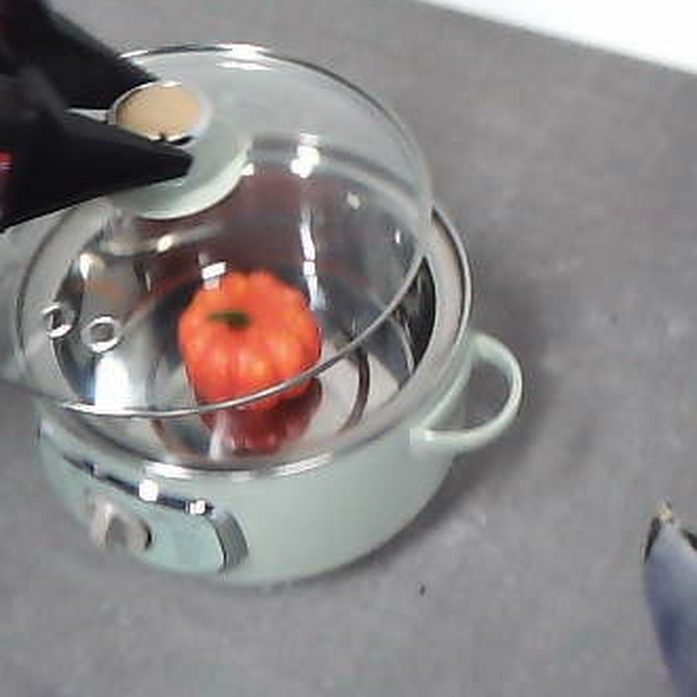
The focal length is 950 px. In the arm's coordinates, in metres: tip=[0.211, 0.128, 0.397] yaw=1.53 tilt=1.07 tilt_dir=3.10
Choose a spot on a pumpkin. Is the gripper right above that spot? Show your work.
Pumpkin: at (252, 334)
Where the gripper would land: below the picture
Offset right in the picture ≈ -0.033 m
Offset up in the picture ≈ 0.275 m
Picture right, in the arm's axes = (cos(yaw), sin(yaw)) = (cos(1.53), sin(1.53)) = (0.041, 0.999)
Picture up, in the arm's axes = (-sin(yaw), cos(yaw)) = (-0.999, 0.041)
Move = offset right × picture right + offset up × picture up = -0.033 × (0.041, 0.999) + 0.275 × (-0.999, 0.041) = (-0.276, -0.022) m
Goal = tip + move = (0.211, 0.128) + (-0.276, -0.022) = (-0.065, 0.106) m
Length of the move = √((-0.276)² + (-0.022)²) = 0.277 m
Lined up (within 0.02 m)? 0.277 ≥ 0.02, so no
